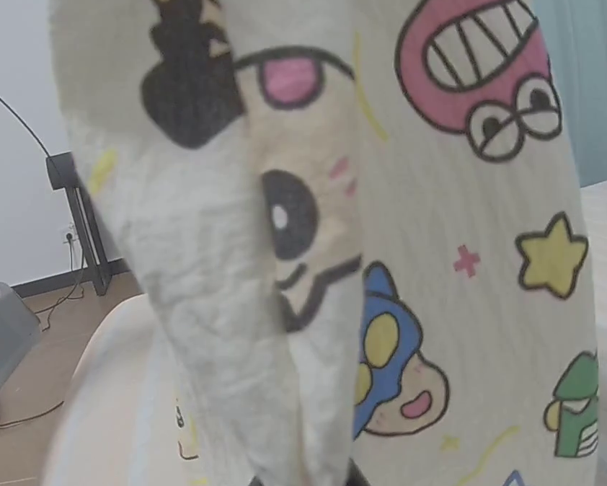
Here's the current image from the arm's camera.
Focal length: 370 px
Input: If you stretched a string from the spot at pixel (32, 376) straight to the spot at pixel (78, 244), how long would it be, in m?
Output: 0.987
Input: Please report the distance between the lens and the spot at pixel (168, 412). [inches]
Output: 11.7
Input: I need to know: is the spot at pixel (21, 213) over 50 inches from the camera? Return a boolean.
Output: True
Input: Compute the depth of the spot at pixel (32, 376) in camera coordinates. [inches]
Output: 45.8
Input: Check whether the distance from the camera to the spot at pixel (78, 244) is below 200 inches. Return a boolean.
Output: True
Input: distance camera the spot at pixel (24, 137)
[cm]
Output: 173.9
